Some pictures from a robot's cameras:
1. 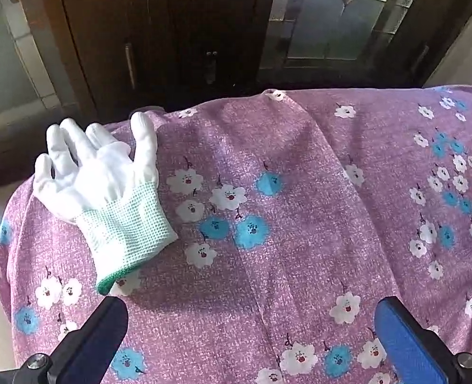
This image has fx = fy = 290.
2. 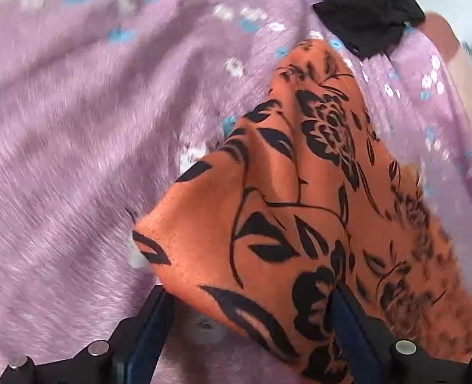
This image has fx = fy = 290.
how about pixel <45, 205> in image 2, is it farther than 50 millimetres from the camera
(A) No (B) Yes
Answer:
B
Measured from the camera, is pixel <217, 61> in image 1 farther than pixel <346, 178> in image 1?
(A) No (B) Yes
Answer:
B
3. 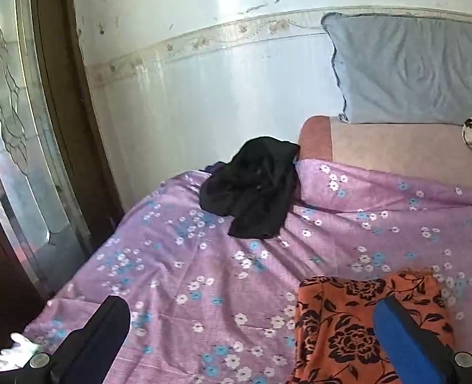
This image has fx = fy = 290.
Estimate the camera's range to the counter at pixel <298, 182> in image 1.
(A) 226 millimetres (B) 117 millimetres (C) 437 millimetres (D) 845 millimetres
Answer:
A
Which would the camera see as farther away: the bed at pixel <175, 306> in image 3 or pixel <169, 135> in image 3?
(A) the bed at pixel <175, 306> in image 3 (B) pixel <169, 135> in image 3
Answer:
B
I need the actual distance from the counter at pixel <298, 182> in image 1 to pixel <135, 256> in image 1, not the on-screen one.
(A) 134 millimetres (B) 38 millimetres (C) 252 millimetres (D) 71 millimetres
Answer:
A
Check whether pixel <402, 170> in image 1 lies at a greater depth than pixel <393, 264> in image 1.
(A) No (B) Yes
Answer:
B
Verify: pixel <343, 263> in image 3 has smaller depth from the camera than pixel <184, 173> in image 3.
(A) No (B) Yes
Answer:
B
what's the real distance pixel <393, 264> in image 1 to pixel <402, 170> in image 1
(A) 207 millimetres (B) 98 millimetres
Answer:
B
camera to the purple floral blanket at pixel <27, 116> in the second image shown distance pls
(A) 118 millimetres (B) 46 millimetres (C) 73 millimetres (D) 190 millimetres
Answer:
A
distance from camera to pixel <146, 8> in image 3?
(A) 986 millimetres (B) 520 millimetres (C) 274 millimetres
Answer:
A
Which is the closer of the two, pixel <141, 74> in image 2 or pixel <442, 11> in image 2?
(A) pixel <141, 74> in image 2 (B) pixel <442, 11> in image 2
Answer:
A
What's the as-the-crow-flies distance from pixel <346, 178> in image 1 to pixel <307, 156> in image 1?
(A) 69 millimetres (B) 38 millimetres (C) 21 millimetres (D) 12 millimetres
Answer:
B
